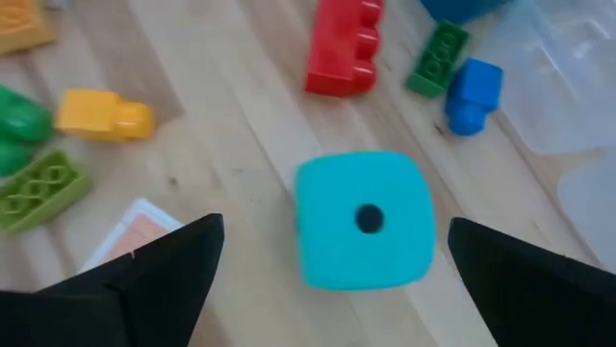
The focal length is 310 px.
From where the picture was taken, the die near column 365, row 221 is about 17.8 cm away.
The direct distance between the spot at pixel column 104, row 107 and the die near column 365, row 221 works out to 20.5 cm.
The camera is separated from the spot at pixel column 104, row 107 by 23.1 cm.
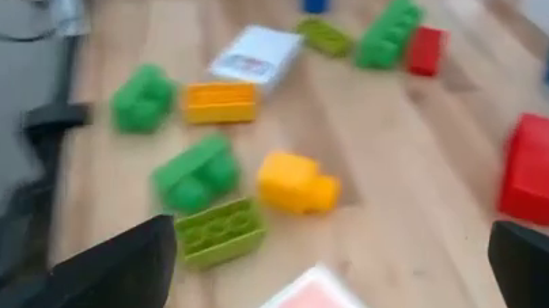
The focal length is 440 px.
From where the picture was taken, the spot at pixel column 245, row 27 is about 53.0 cm away.
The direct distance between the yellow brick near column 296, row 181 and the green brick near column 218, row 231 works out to 6.7 cm.
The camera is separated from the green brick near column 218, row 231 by 31.0 cm.
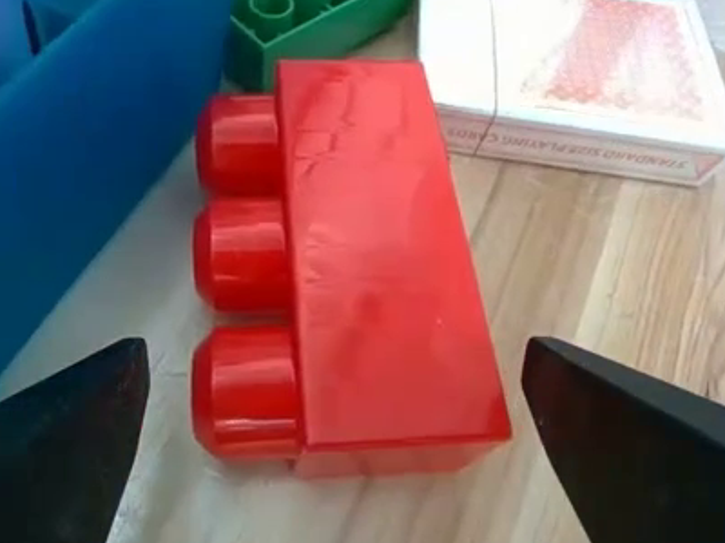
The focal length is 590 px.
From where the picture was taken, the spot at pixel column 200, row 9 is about 13.0 cm away.
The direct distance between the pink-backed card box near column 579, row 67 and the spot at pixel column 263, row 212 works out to 11.0 cm.
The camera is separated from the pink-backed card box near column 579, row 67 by 17.9 cm.
